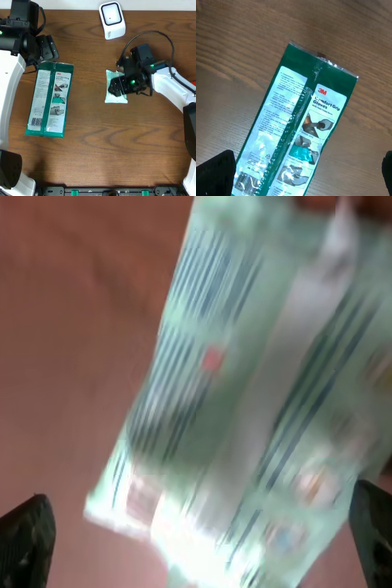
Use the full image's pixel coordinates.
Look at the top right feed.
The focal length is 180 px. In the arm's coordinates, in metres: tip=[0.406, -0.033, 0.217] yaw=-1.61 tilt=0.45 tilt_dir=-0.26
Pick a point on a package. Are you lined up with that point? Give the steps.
Package: at (295, 135)
Where the gripper would land: (295, 115)
Error right in the image ≈ 0.001 m
Error up in the image ≈ -0.035 m
Image right, in the arm's axes = (cos(yaw), sin(yaw)) = (cos(-1.61), sin(-1.61)) = (-0.039, -0.999)
Image up, in the arm's axes = (-sin(yaw), cos(yaw)) = (0.999, -0.039)
Move = error right × image right + error up × image up = 0.001 × (-0.039, -0.999) + (-0.035) × (0.999, -0.039) = (-0.035, 0.000) m
Target = tip + move = (0.406, -0.033) + (-0.035, 0.000) = (0.371, -0.033) m
Distance to move = √((-0.035)² + 0.000²) = 0.035 m
Lined up (within 0.02 m)? 0.035 ≥ 0.02, so no
